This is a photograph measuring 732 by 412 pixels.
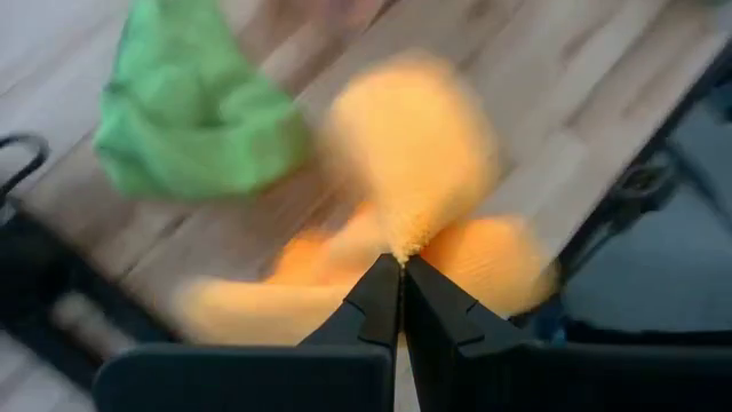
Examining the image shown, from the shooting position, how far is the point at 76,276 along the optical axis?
0.968 ft

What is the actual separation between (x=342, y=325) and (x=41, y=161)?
0.367 m

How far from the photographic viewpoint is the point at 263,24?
1.130ft

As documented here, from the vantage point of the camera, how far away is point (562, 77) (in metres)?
0.412

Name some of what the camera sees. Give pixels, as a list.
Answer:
- orange towel (403, 243)

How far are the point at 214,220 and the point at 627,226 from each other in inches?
16.48

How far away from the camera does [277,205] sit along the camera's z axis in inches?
13.66

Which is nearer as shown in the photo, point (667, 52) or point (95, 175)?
point (95, 175)

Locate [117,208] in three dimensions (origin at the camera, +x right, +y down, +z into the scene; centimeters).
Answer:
(-21.8, 0.0, 31.8)

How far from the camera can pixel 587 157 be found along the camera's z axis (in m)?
0.419

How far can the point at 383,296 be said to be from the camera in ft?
0.248

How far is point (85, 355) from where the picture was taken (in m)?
0.301

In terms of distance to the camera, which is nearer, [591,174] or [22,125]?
[22,125]

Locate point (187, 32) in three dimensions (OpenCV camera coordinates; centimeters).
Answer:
(-14.7, -14.3, 29.7)

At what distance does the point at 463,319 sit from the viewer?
6.6 centimetres

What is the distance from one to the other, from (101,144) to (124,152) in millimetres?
16

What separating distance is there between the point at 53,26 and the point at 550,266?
524 mm

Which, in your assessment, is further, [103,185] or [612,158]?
[612,158]
